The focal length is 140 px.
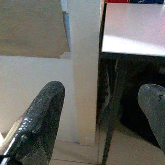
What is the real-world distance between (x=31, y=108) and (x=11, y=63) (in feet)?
1.73

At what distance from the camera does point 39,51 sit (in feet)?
1.55

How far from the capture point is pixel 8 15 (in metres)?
0.40

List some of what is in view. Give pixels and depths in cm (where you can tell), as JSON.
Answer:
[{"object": "grey table", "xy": [145, 31]}, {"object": "pale pillar", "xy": [84, 69], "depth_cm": 49.2}]

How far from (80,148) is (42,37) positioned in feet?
2.22

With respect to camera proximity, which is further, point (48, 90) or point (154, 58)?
point (154, 58)

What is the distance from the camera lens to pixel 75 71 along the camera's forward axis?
0.50 m

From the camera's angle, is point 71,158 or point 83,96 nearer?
point 83,96

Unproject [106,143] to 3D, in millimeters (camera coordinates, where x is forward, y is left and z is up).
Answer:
(677, -117, -300)

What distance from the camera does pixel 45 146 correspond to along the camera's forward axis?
0.226 ft

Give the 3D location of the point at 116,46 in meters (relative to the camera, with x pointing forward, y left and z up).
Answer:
(0.351, -0.088, 0.093)

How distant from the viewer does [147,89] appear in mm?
90

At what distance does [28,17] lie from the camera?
0.40 metres

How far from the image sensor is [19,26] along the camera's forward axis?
0.42 meters

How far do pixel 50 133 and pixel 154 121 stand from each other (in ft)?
0.20

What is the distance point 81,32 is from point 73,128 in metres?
0.55

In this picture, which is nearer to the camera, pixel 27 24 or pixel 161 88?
pixel 161 88

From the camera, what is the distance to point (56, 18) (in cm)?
39.7
